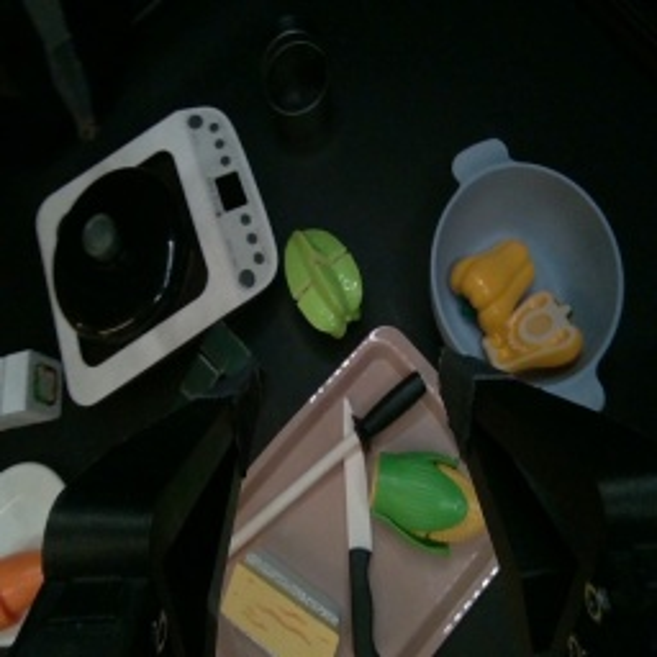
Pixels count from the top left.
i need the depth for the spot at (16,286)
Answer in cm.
37.8 cm

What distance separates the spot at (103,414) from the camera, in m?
0.341 m

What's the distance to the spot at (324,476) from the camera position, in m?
0.304 m

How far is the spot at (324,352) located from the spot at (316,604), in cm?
13.7 cm

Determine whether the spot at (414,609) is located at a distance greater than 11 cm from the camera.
yes

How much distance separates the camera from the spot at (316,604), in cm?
27.2 cm

